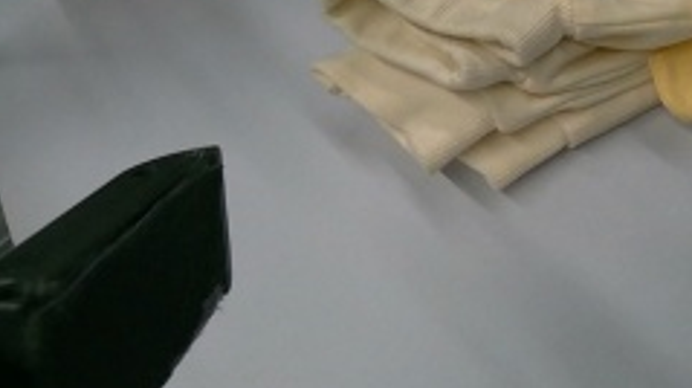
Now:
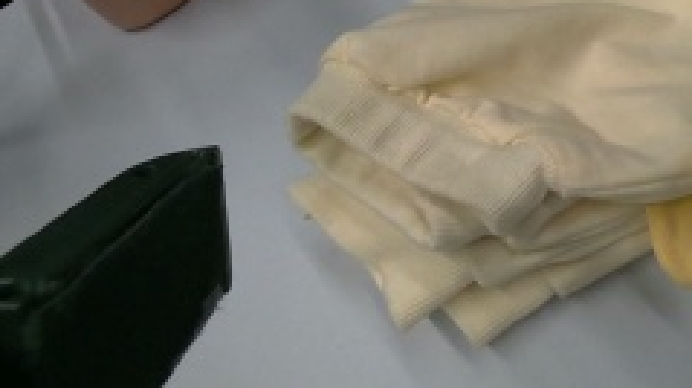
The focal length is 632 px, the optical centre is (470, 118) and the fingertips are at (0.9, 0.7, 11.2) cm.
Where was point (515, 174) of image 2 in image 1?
[535, 11]
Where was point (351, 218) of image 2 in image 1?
[377, 85]
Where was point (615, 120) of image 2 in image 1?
out of view
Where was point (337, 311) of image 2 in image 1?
[359, 180]
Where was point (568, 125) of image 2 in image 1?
out of view
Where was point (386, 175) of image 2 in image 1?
[412, 33]
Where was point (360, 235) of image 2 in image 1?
[386, 98]
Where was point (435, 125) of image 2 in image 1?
out of view
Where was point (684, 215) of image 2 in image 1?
[683, 64]
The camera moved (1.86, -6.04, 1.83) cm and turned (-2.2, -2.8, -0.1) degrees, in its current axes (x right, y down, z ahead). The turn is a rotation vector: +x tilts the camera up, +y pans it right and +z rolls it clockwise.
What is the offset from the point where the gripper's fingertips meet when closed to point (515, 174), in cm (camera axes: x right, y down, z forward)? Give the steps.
In image 1: (535, 11)
Lens distortion: small
Corrected for the turn = (535, 11) rotated by (2.2, 2.8, 0.1) degrees = (567, -15)
Disparity in y = -15 - 174 = -189 px
Pixels from centre = -15 - 118 = -133 px
Depth = (focal length · move down - pixels from centre · move ahead) / disparity = (632 · (-6.04) - (-133) · 1.83) / (-189) = (-3817.28 - (-243.39)) / (-189) = -3573.89 / (-189) = 18.9 cm
Right of the camera = (x - centre x) · depth / focal length = (515 - 470) · 18.9 / 632 = 1.3 cm
Down from the camera = (y - centre y) · depth / focal length = (174 - 118) · 18.9 / 632 = 1.7 cm
Offset = (right, down, depth) - fingertips = (1.3, 1.7, 18.9) - (0.9, 0.7, 11.2) = (0.4, 1.0, 7.7) cm
Would closing now pinch that exact spot? no
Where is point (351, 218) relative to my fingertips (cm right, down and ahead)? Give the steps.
In image 1: (377, 85)
Lens distortion: small
Corrected for the turn = (377, 85) rotated by (2.2, 2.8, 0.1) degrees = (408, 61)
Disparity in y = 61 - 218 = -157 px
Pixels from centre = 61 - 118 = -57 px
Depth = (focal length · move down - pixels from centre · move ahead) / disparity = (632 · (-6.04) - (-57) · 1.83) / (-157) = (-3817.28 - (-104.31)) / (-157) = -3712.97 / (-157) = 23.6 cm
Right of the camera = (x - centre x) · depth / focal length = (351 - 470) · 23.6 / 632 = -4.4 cm
Down from the camera = (y - centre y) · depth / focal length = (218 - 118) · 23.6 / 632 = 3.7 cm
Offset = (right, down, depth) - fingertips = (-4.4, 3.7, 23.6) - (0.9, 0.7, 11.2) = (-5.3, 3.0, 12.4) cm
Would closing now pinch that exact spot? no
